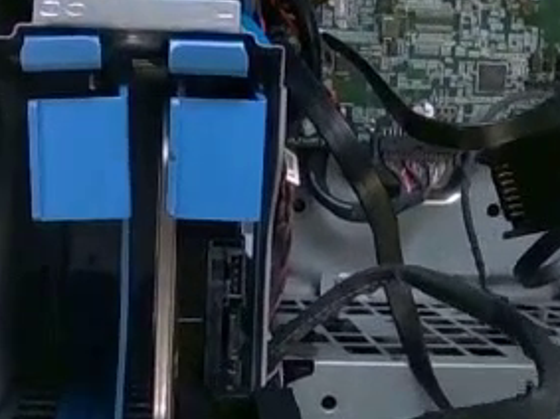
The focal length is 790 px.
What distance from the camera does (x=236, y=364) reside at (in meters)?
0.180

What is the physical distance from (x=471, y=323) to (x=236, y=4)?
175 millimetres

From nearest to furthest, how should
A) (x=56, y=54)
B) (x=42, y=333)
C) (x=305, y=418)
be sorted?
(x=56, y=54), (x=305, y=418), (x=42, y=333)

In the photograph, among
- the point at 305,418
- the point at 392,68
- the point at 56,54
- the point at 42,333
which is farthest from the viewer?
the point at 392,68

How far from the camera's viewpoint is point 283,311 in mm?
304

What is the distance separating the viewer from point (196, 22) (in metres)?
0.164

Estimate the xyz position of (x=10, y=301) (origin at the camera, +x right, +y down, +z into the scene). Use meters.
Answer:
(-0.083, 0.029, 0.235)

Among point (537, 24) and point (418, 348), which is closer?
point (418, 348)

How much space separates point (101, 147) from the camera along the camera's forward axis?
163 mm

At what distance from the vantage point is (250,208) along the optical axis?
17.0 centimetres

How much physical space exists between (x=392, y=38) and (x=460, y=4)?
0.030 metres

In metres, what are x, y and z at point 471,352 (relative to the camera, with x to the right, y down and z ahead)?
(0.060, 0.045, 0.261)

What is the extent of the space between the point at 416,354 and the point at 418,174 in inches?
3.69

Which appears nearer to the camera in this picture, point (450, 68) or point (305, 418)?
point (305, 418)

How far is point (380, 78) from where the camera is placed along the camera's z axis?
1.030 ft

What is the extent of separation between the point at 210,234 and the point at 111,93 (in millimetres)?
38

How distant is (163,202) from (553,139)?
0.313ft

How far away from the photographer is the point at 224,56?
163 millimetres

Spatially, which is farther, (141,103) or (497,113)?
(497,113)

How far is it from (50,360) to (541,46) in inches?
8.84

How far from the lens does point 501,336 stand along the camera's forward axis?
277mm

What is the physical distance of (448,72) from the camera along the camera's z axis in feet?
1.035

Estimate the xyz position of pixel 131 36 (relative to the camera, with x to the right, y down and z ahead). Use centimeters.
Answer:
(-3.2, -3.7, 16.3)
